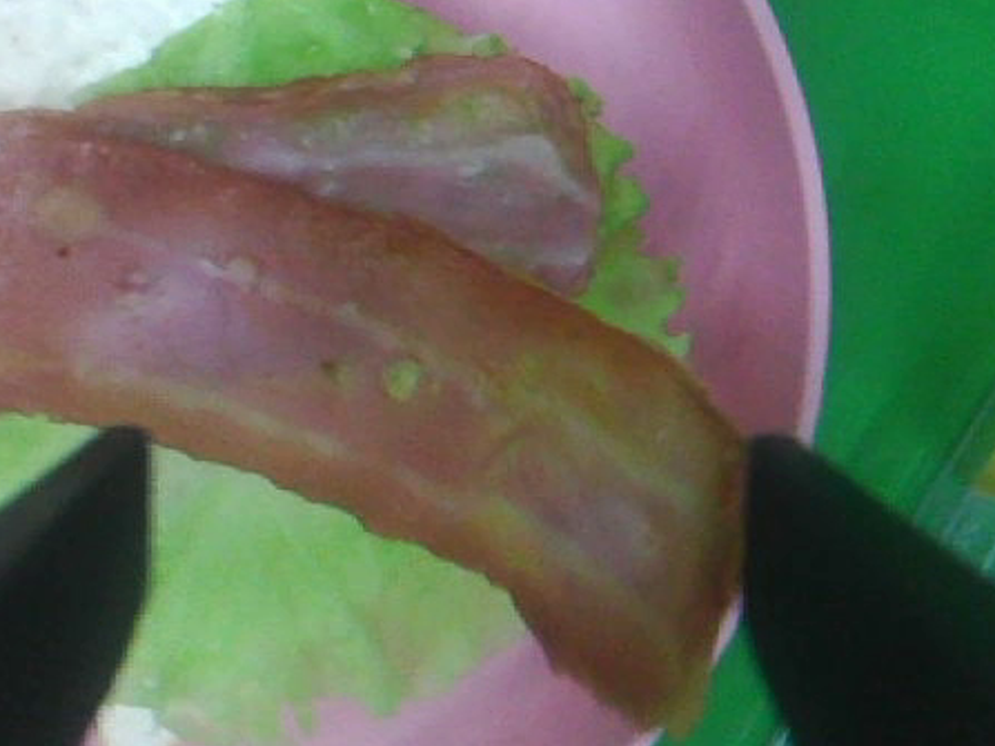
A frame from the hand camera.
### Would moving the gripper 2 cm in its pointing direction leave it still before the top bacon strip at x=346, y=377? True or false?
False

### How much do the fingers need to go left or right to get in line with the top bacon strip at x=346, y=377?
Left: 1.2 cm

